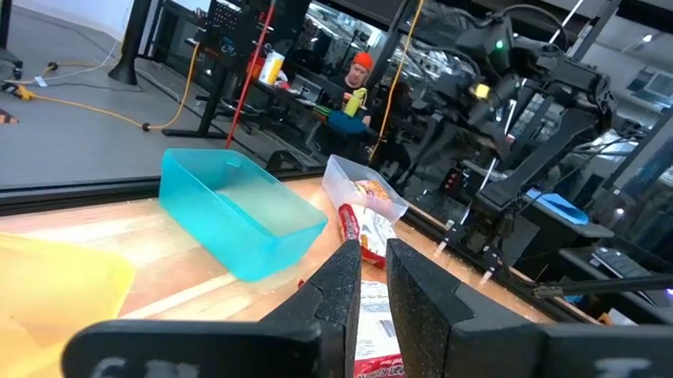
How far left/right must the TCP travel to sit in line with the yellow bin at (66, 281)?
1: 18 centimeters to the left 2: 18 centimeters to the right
1

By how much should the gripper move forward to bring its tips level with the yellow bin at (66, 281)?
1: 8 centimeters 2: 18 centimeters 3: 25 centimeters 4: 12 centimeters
1

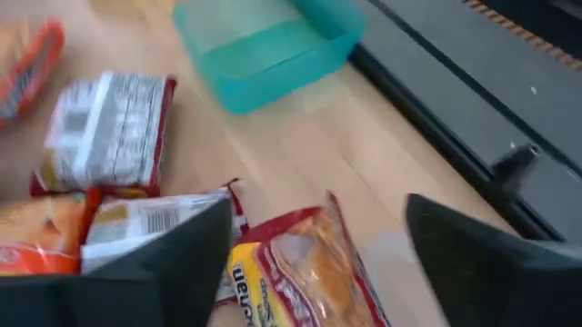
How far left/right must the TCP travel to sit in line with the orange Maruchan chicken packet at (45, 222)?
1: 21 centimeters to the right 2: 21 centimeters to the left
2

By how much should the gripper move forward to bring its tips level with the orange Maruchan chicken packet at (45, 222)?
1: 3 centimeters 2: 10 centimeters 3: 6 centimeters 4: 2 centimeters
2

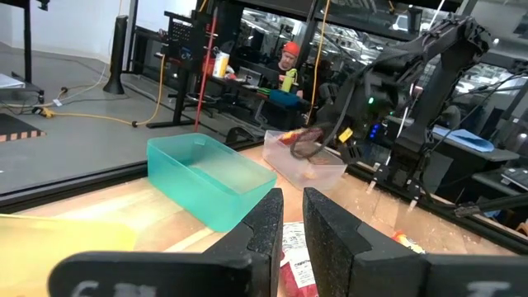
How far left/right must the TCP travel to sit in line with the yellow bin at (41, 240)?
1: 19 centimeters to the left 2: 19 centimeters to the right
1

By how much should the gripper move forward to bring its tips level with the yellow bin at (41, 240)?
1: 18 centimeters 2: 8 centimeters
2

